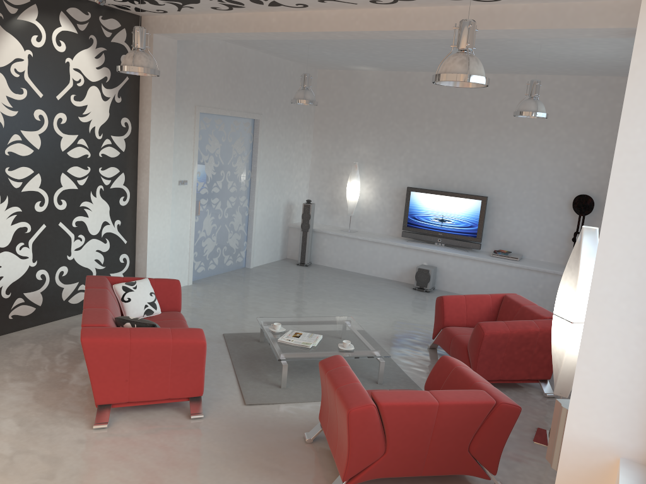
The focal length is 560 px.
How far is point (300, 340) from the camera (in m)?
5.508
